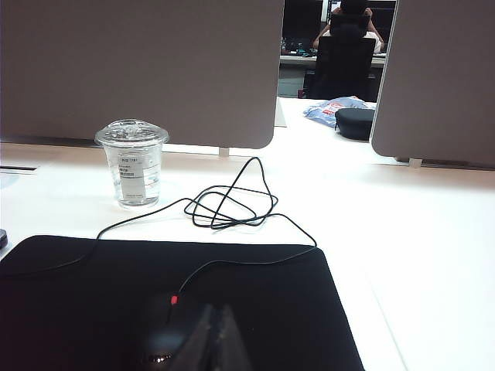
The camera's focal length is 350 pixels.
### Taking max over x of the image's centre point and the cup, which would be picked, the centre or the object?
[A] the centre
[B] the object
A

### After a top-bottom mirror of this image, would the cup sit in the left or right half?
[A] left
[B] right
A

